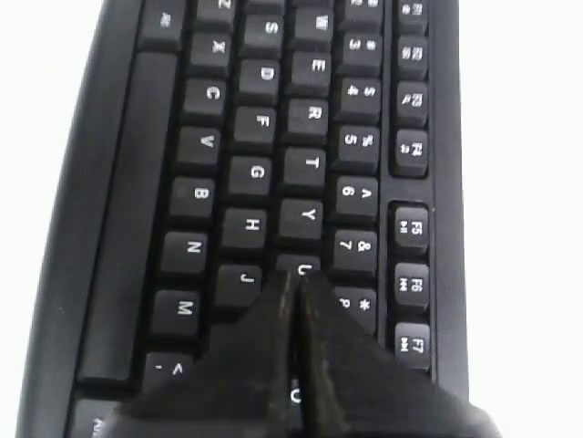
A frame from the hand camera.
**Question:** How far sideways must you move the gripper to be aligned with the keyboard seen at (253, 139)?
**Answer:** Best guess: 0.6 in left.

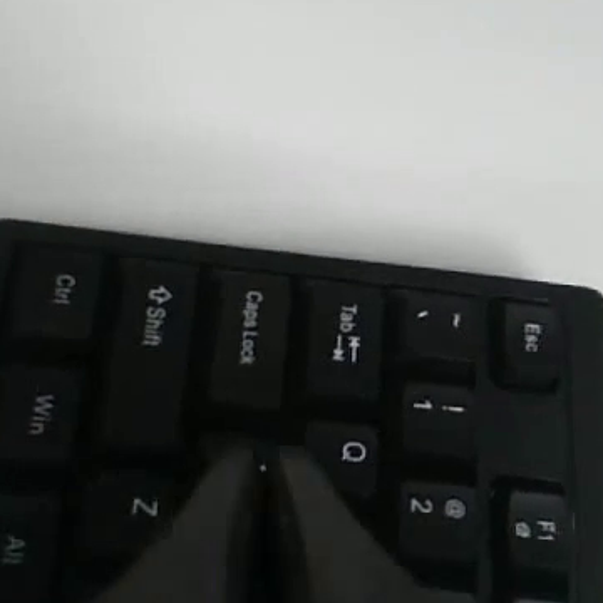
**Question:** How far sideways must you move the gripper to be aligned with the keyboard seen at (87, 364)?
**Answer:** Best guess: 1.3 in left.

